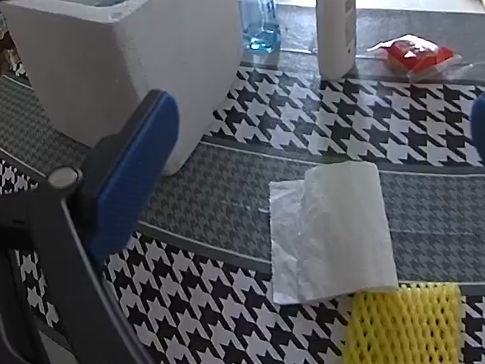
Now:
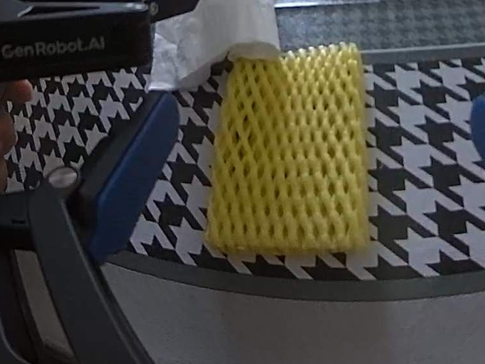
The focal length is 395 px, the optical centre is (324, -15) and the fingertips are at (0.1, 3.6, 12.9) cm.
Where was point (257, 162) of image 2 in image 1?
out of view
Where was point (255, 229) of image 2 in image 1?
out of view
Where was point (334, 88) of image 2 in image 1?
[439, 321]
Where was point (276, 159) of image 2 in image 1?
out of view
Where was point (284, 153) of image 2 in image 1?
out of view
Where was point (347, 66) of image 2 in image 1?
[450, 304]
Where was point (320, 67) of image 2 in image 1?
[428, 302]
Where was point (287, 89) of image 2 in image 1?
[402, 319]
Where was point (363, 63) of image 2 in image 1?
[460, 296]
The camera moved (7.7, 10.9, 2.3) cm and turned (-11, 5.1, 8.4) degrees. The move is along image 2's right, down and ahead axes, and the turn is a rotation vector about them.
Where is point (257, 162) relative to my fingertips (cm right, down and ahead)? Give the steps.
Match in image 1: out of view, so can't triangulate
Depth by eye ≈ 15.9 cm
Right of the camera ≈ -2.9 cm
Down from the camera ≈ 7.7 cm
Offset = (right, down, depth) − fingertips = (-2.9, 7.7, 15.9) − (0.1, 3.6, 12.9) = (-3.0, 4.1, 3.0) cm
Between the fingers? no
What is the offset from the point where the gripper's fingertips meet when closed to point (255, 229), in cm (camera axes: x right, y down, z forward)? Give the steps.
Match in image 1: out of view, so can't triangulate
Depth by eye ≈ 13.2 cm
Right of the camera ≈ -2.7 cm
Down from the camera ≈ 9.5 cm
Offset = (right, down, depth) − fingertips = (-2.7, 9.5, 13.2) − (0.1, 3.6, 12.9) = (-2.8, 5.9, 0.3) cm
Between the fingers? no
